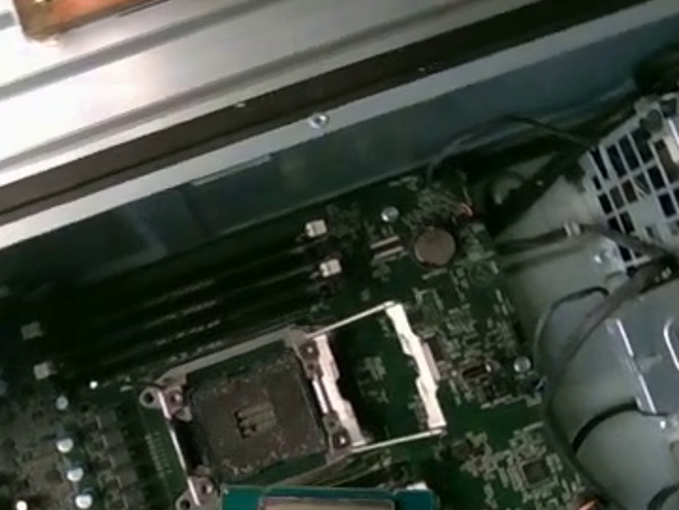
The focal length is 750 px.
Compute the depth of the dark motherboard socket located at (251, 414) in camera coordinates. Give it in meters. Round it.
Roughly 0.36 m.
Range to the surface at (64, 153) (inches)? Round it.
Depth: 16 in.
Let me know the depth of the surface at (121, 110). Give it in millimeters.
Around 408 mm.
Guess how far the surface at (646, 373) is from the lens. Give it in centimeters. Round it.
Close to 30 cm.
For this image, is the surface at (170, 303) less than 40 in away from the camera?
Yes
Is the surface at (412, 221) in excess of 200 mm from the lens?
Yes
